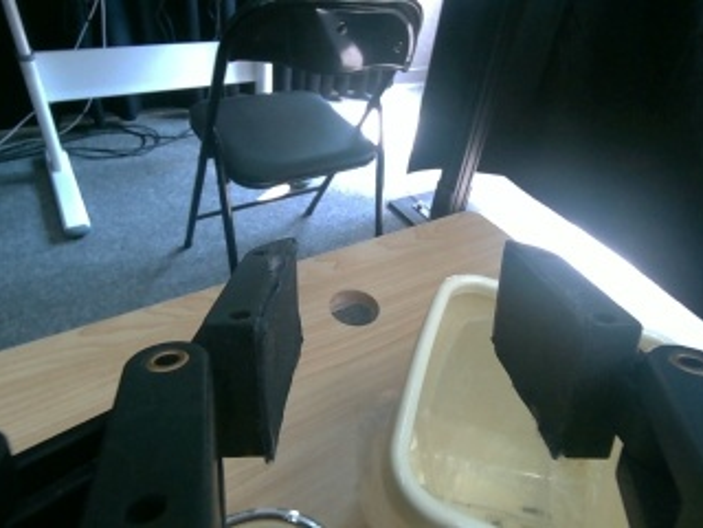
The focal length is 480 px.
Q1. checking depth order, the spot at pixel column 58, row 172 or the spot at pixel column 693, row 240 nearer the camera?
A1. spot at pixel column 693, row 240

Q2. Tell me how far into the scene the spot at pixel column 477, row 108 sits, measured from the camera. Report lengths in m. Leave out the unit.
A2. 1.37

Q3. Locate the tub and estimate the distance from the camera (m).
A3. column 418, row 386, 0.23m

